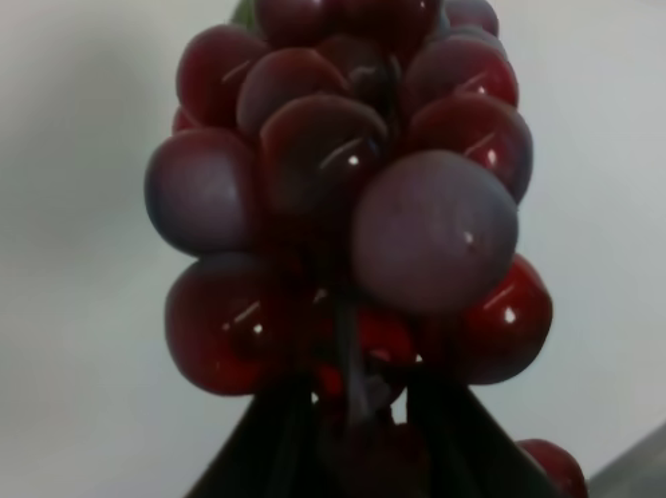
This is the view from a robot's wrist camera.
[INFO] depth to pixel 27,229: 383 mm
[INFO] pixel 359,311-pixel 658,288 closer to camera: pixel 359,311
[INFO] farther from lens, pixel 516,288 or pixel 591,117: pixel 591,117
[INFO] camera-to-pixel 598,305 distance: 401 mm
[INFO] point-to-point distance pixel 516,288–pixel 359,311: 22 mm
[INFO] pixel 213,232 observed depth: 116 mm
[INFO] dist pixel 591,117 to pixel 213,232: 314 mm
